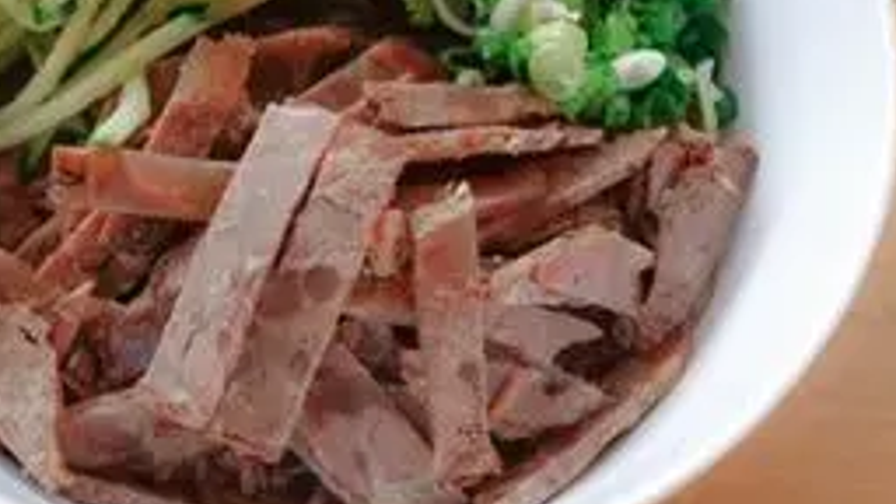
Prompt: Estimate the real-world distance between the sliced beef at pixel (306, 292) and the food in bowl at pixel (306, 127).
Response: 2.6 centimeters

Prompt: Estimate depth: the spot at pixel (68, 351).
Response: 45.8 centimeters

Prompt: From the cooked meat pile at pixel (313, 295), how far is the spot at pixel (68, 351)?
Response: 4.0 centimeters

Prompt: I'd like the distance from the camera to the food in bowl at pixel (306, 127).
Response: 45.8 centimeters

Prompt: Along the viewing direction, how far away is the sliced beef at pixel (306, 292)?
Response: 45.1 centimeters

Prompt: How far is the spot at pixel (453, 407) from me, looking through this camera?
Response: 45.0 centimeters

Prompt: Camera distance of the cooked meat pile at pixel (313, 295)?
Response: 45.1 centimeters

